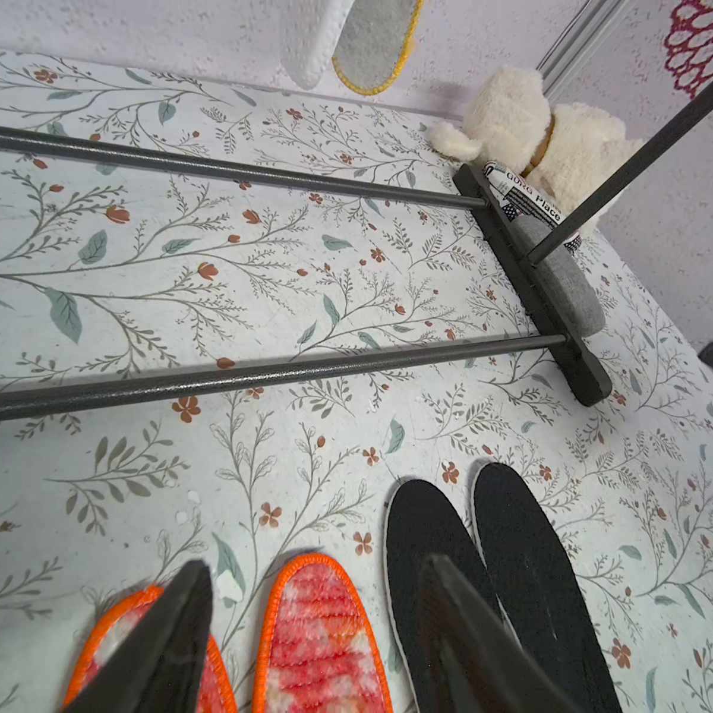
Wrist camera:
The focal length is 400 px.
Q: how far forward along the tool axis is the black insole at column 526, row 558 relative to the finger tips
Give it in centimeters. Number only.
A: 12.6
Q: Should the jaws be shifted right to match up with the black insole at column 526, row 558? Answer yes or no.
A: Yes.
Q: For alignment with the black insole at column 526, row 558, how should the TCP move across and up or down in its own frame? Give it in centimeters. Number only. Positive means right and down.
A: 14.0, 15.8
